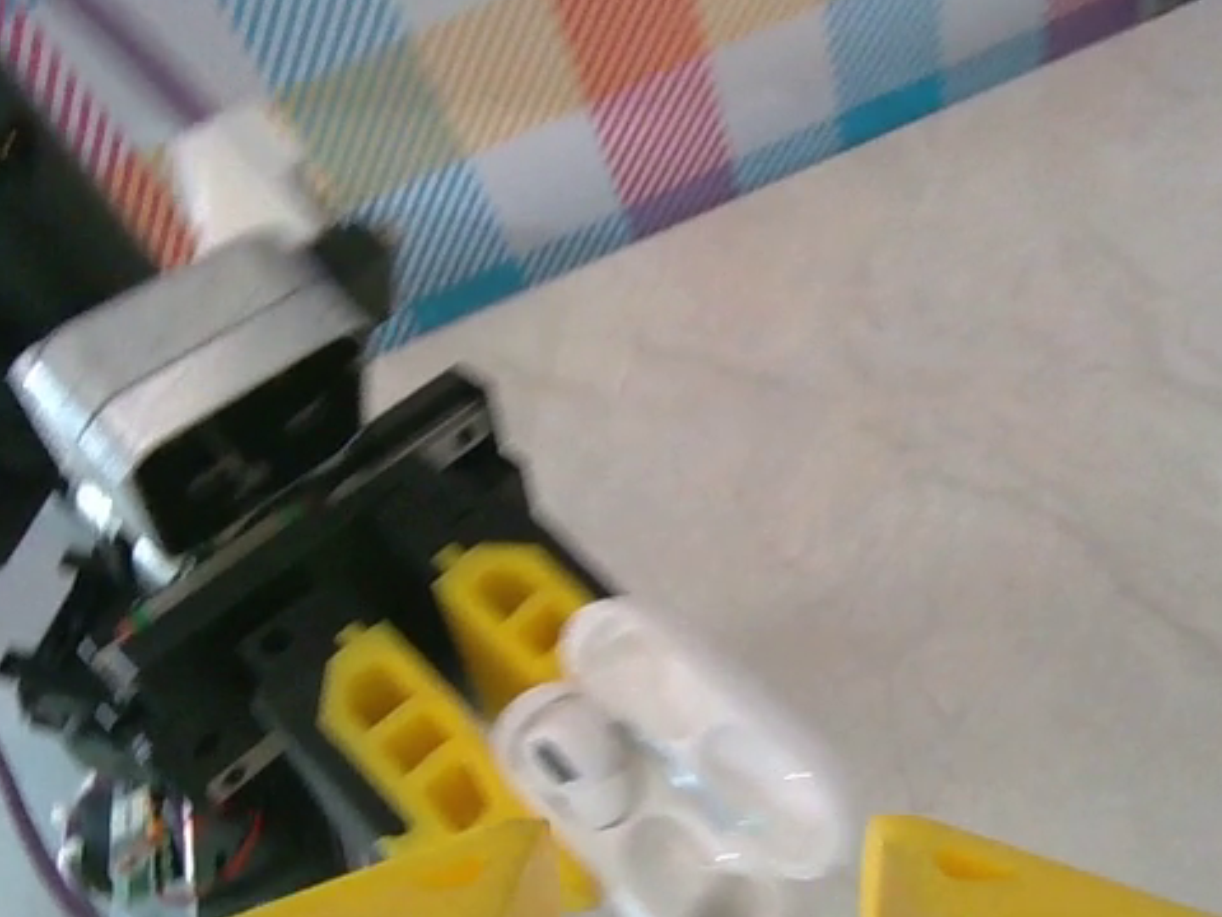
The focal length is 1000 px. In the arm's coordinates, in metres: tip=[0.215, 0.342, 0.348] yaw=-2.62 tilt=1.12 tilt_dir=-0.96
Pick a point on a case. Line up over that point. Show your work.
Case: at (691, 796)
Spot straight below the gripper: below the picture
Offset right in the picture ≈ -0.015 m
Offset up in the picture ≈ 0.034 m
Picture right, in the arm's axes = (cos(yaw), sin(yaw)) = (cos(-2.62), sin(-2.62)) = (-0.867, -0.498)
Picture up, in the arm's axes = (-sin(yaw), cos(yaw)) = (0.498, -0.867)
Move = offset right × picture right + offset up × picture up = -0.015 × (-0.867, -0.498) + 0.034 × (0.498, -0.867) = (0.030, -0.022) m
New position = tip + move = (0.215, 0.342) + (0.030, -0.022) = (0.245, 0.320) m
Distance to move = √(0.030² + (-0.022)²) = 0.037 m
Already lined up (within 0.02 m)? 0.037 ≥ 0.02, so no
